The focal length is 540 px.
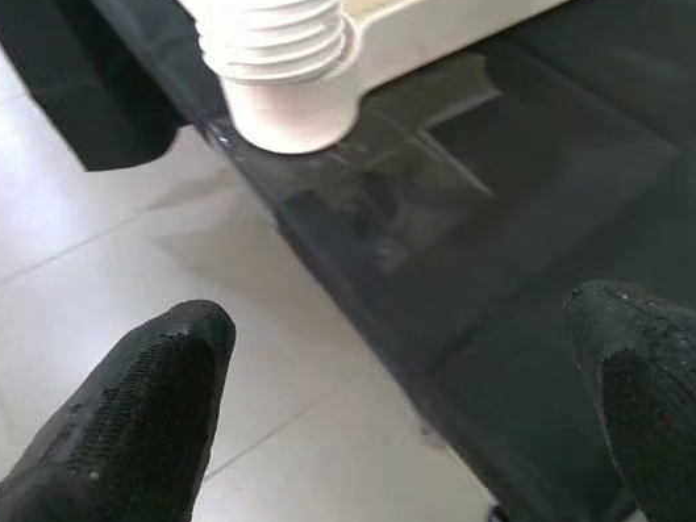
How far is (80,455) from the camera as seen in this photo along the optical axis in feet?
0.202

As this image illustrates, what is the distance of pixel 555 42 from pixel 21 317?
0.894 metres

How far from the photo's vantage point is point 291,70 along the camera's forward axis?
231mm

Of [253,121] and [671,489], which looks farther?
[253,121]

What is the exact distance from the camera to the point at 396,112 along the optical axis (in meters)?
0.298

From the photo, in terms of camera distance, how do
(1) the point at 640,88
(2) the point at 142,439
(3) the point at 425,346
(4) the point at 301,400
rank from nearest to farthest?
(2) the point at 142,439 → (3) the point at 425,346 → (1) the point at 640,88 → (4) the point at 301,400

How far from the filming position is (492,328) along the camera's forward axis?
22.1 cm

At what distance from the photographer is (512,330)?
220 millimetres

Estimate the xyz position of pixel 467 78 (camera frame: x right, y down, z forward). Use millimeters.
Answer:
(72, -109, 313)

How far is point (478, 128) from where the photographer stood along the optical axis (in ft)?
0.952

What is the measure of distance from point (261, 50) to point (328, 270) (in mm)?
99

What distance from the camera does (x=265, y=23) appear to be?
0.699 feet

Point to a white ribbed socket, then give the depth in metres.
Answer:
(280, 40), 0.218 metres

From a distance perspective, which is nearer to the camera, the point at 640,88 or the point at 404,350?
the point at 404,350

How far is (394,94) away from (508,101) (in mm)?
66

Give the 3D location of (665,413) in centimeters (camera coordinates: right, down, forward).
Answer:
(4.1, 2.0, 6.8)

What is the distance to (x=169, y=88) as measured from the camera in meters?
0.328

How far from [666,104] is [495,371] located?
0.667 feet
